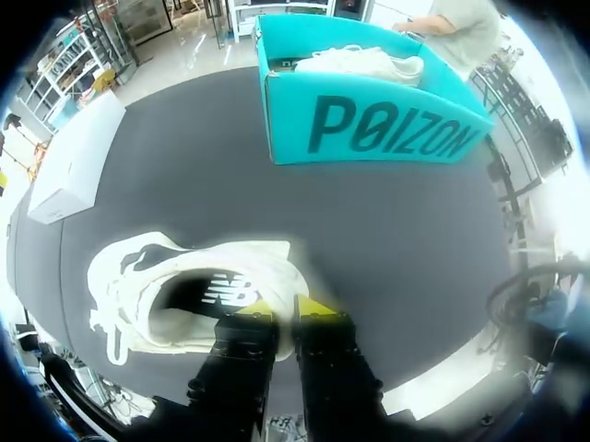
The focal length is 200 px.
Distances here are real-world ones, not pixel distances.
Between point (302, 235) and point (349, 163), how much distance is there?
13.9 centimetres

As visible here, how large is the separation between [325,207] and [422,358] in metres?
0.313

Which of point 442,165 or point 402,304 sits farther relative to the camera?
point 442,165

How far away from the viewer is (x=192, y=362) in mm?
204

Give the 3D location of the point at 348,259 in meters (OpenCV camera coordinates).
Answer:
(0.079, 0.048, 0.251)

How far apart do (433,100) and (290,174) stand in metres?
0.229

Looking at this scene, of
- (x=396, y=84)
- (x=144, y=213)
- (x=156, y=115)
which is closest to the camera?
(x=396, y=84)

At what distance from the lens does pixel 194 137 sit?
296mm

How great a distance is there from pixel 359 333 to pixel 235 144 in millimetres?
345

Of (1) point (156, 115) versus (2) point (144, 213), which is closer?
(2) point (144, 213)

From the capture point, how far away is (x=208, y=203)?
0.266 m

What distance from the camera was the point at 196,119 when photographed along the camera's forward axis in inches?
12.15

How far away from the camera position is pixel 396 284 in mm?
243

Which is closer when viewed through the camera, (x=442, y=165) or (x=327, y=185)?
(x=327, y=185)

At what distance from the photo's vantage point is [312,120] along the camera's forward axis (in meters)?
0.196

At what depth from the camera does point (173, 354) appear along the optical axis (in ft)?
0.671

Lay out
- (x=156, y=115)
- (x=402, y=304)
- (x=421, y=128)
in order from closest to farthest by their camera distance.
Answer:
(x=421, y=128), (x=402, y=304), (x=156, y=115)

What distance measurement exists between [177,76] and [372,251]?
603 mm

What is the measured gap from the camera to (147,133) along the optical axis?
0.302 metres

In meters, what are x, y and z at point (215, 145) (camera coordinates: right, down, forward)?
(-0.124, -0.132, 0.292)

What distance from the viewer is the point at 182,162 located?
0.283 metres

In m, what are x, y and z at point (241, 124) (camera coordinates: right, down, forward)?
(-0.083, -0.174, 0.304)

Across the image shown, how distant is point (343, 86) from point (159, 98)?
46.1 cm
